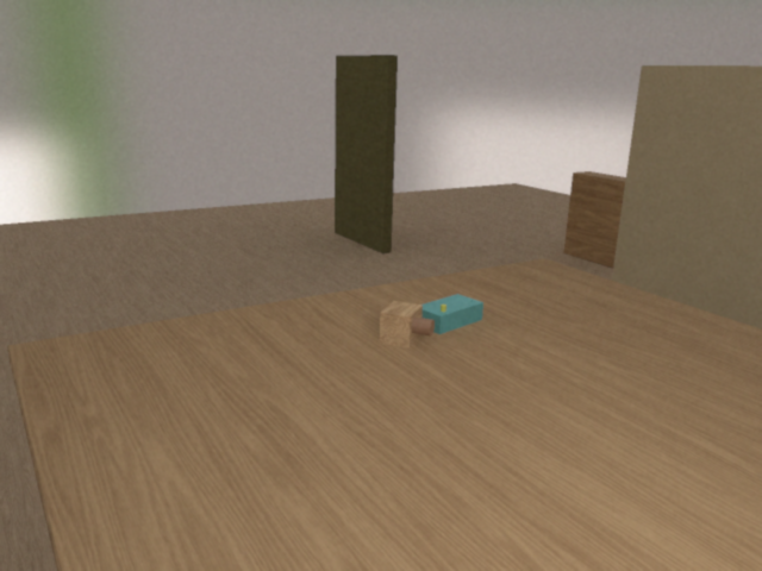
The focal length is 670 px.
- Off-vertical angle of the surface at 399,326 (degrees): 0
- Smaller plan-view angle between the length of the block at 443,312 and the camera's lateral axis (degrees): 43
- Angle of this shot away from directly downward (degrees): 72
